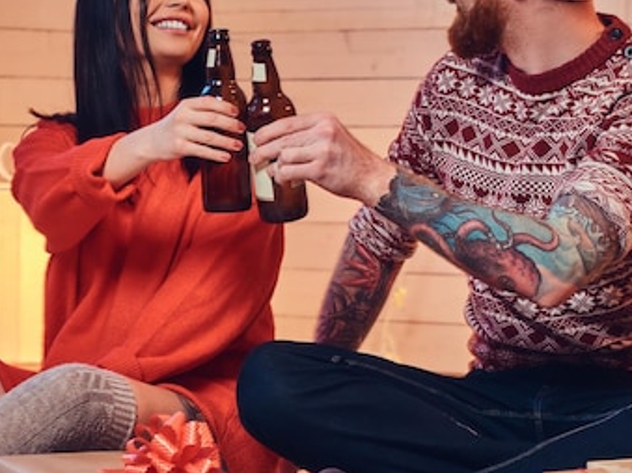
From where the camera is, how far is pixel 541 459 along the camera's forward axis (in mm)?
2558

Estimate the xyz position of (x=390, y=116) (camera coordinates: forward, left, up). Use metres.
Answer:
(4.53, -0.18, 0.29)

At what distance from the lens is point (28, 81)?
15.3ft

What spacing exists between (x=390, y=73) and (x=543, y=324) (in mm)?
1953

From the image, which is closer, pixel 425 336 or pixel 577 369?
pixel 577 369

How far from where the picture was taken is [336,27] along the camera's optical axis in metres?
4.60

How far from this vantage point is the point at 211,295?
282 cm

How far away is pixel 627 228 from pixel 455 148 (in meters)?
0.45

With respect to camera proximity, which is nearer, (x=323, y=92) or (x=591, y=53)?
(x=591, y=53)

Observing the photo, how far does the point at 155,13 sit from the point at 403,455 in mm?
821

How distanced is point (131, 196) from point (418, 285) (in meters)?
1.72

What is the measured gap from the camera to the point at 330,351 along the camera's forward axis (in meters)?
2.64

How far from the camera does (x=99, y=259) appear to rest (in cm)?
289

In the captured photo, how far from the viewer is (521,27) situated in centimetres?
270

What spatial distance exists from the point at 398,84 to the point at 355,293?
1.69m

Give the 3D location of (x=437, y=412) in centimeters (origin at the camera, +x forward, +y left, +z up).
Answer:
(262, -17, -25)

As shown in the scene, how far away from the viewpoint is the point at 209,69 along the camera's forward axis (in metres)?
2.67

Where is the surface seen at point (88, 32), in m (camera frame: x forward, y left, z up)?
(2.97, 0.37, 0.33)

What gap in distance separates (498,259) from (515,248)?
3 centimetres

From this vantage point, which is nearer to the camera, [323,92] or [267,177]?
[267,177]

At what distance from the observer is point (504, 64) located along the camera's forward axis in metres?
2.75
